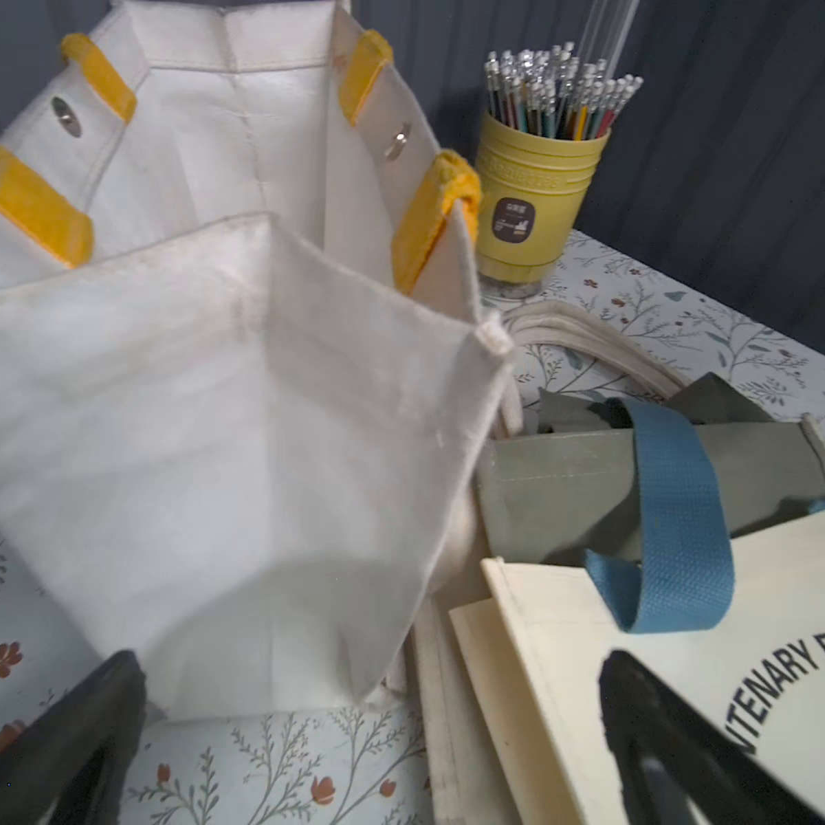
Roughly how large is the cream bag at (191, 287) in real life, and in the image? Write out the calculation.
Real size ≈ 20.2 cm
Edge pixels: (36, 100), (429, 574)
Size in the image = √((429 − 36)² + (574 − 100)²) = 616 px
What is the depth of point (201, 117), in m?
0.28
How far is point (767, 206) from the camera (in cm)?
52.3
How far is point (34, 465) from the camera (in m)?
0.10
